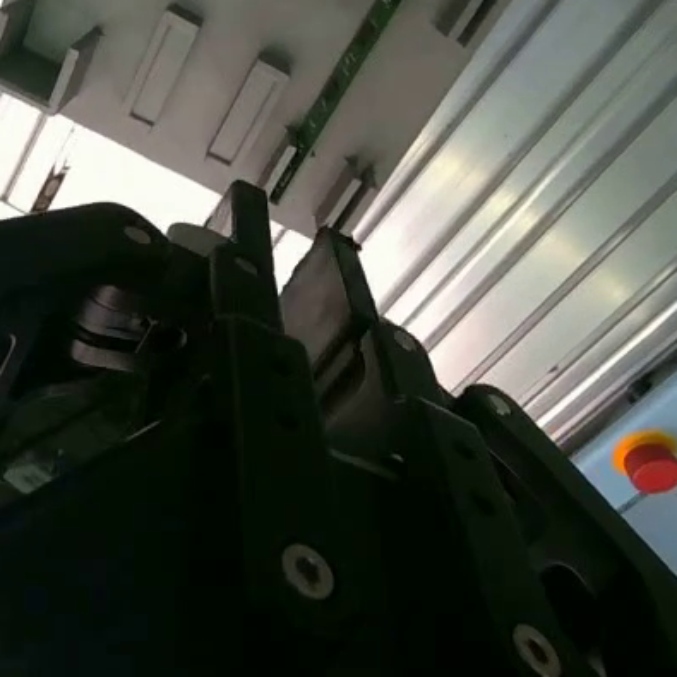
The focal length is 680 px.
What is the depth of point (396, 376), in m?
0.115
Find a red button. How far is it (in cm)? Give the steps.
Position in the image: (652, 465)
Edges: (653, 443), (653, 492)
Size in the image = 492 - 443 = 49 px
Physical size ≈ 2.9 cm
Depth = focal length · physical size / size in the image = 680 · 2.9 / 49 = 40.2 cm
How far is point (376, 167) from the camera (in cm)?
34.9
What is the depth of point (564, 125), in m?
0.342
